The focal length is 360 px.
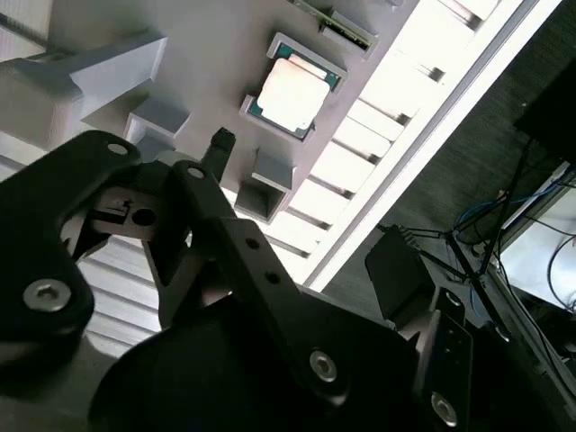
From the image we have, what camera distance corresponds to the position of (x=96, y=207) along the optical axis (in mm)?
90

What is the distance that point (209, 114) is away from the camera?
0.280m

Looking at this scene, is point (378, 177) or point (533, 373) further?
point (378, 177)

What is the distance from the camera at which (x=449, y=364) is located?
0.261ft

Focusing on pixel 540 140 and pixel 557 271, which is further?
pixel 557 271

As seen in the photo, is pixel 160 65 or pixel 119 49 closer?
pixel 119 49

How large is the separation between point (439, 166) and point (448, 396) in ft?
4.114

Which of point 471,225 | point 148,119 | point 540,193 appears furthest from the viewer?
point 471,225

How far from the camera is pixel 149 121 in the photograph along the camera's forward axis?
0.805 feet

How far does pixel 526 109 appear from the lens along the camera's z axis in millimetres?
1087

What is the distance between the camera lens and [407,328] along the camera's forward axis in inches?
4.61

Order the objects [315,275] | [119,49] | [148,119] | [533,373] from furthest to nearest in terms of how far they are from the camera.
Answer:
[315,275], [148,119], [119,49], [533,373]

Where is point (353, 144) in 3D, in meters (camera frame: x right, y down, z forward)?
(0.056, -0.058, 0.299)

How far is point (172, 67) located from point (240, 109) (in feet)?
0.193

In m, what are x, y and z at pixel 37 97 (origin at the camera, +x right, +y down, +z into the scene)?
(-0.096, -0.045, 0.137)

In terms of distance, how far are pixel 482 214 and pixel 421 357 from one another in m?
1.309

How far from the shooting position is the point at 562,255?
1222mm

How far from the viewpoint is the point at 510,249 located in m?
1.215

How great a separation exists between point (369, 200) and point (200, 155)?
15.6 centimetres

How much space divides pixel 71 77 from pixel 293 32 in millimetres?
152

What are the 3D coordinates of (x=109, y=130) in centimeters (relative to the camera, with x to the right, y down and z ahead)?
(-14.5, -6.8, 29.1)

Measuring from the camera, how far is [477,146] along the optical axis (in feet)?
3.807

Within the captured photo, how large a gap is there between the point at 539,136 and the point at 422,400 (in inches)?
48.66
